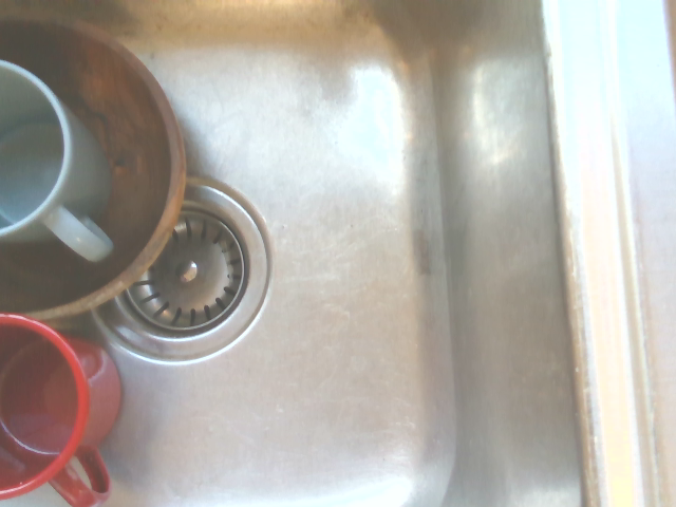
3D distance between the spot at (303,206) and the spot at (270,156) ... 0.03 meters
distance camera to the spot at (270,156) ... 0.30 meters
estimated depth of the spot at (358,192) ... 0.30 meters
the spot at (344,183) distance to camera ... 0.30 meters
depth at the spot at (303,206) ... 0.30 meters
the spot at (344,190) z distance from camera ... 0.30 meters
